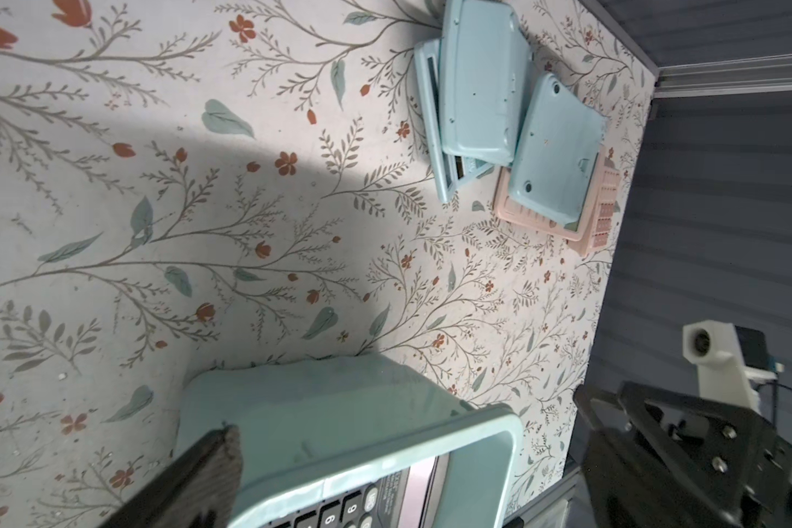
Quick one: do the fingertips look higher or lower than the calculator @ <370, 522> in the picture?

higher

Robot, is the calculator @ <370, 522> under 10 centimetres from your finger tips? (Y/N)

N

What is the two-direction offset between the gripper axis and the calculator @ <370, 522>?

left 2.6 centimetres; down 19.7 centimetres

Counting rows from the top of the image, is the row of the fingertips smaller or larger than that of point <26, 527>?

smaller

